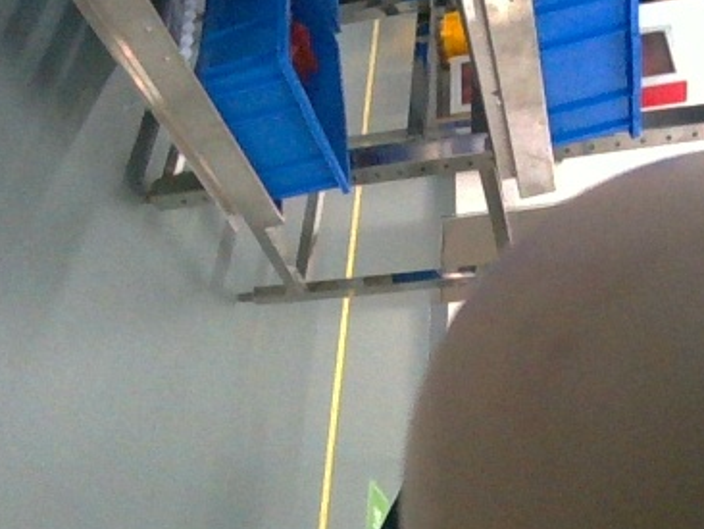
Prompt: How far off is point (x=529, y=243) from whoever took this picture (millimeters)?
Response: Looks like 87 mm.

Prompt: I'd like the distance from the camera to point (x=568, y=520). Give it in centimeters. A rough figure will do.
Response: Around 7 cm.

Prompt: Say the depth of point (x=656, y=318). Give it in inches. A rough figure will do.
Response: 3 in from the camera.

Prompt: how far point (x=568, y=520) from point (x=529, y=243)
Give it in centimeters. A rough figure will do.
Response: My estimate is 3 cm.

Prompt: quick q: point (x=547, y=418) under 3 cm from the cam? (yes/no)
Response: no

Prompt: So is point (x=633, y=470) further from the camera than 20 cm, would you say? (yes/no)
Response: no

